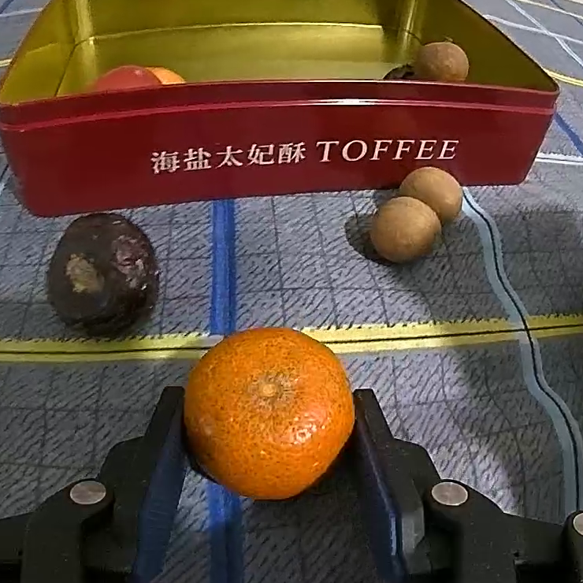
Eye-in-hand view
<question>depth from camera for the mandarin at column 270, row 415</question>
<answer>9.8 centimetres.</answer>
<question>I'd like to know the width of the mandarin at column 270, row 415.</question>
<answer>3.8 centimetres.</answer>
